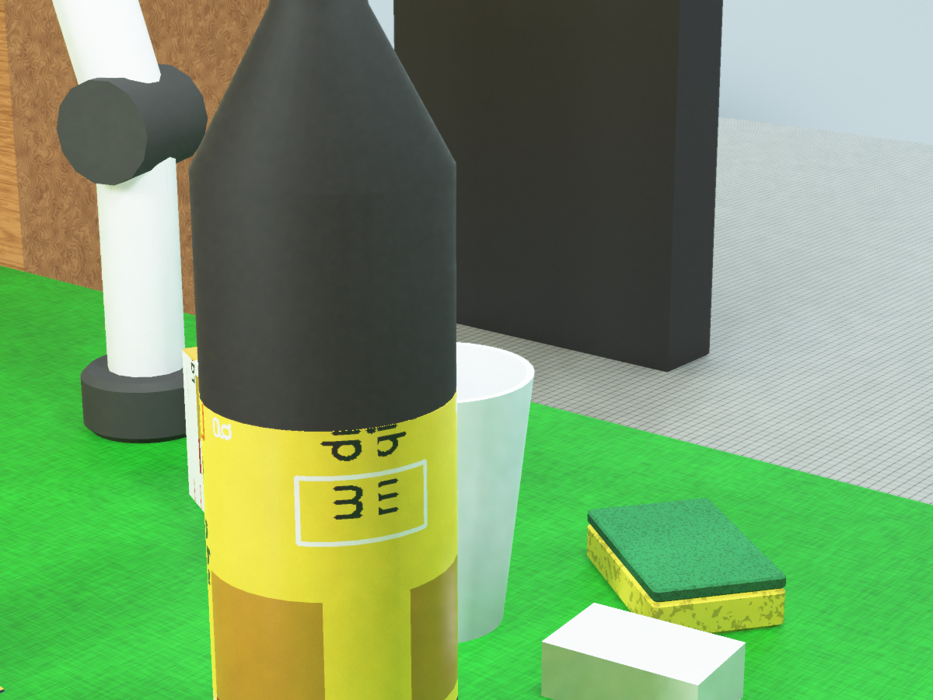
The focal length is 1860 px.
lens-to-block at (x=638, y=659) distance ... 28.6 inches
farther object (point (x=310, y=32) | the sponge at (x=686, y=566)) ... the sponge at (x=686, y=566)
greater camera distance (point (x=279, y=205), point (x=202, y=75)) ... point (x=202, y=75)
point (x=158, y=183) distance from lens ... 39.6 inches
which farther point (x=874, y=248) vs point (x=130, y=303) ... point (x=874, y=248)
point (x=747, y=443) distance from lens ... 119.2 inches
